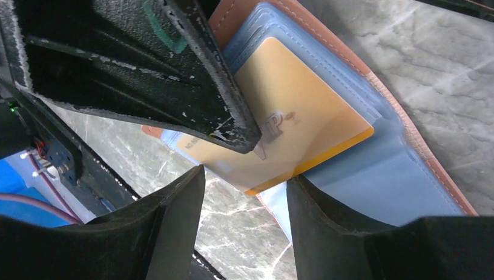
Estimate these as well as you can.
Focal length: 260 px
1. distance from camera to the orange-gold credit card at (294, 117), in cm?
Its depth is about 11 centimeters.
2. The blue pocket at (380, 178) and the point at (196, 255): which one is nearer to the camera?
The blue pocket at (380, 178), I think.
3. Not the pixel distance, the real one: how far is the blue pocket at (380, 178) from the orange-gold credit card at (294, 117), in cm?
It's about 4 centimeters.
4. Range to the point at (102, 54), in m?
The camera is 0.08 meters from the point at (102, 54).
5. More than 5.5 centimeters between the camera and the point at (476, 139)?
Yep.
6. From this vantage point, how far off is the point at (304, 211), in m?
I'd say 0.09 meters.
